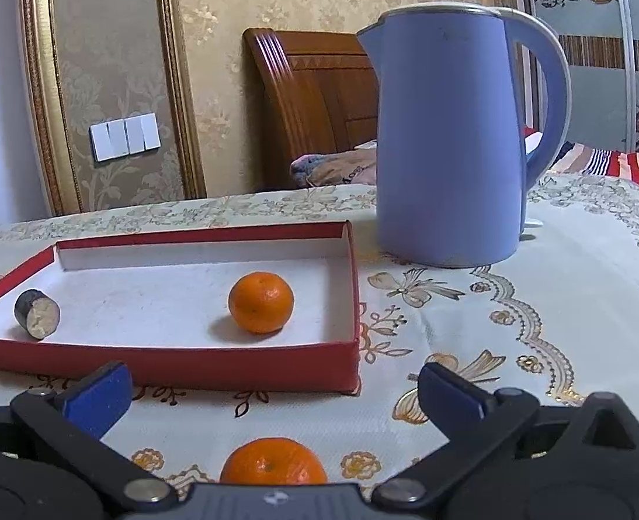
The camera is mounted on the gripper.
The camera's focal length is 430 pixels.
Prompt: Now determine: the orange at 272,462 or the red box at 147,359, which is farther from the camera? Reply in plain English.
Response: Comparing the orange at 272,462 with the red box at 147,359, the object at greater depth is the red box.

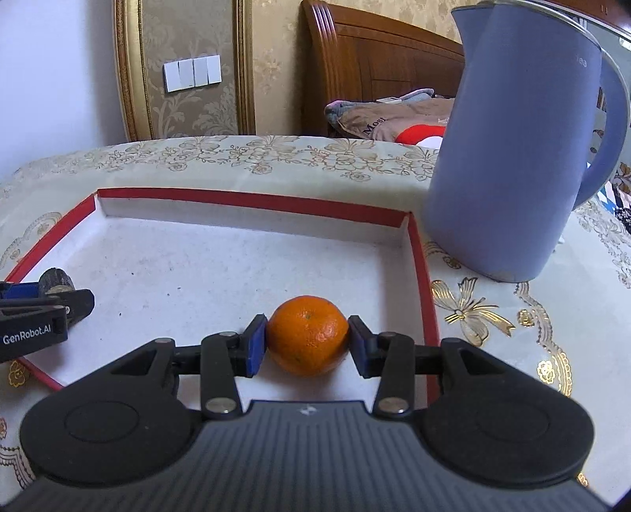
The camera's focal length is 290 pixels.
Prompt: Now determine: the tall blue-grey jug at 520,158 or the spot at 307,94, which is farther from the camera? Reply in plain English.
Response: Comparing the tall blue-grey jug at 520,158 with the spot at 307,94, the object at greater depth is the spot at 307,94.

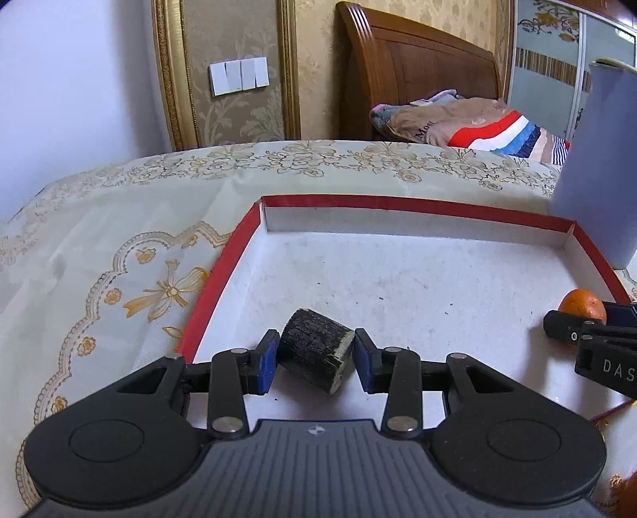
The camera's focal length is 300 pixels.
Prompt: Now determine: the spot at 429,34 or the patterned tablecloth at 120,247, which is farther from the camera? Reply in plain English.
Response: Comparing the spot at 429,34 with the patterned tablecloth at 120,247, the object at greater depth is the spot at 429,34.

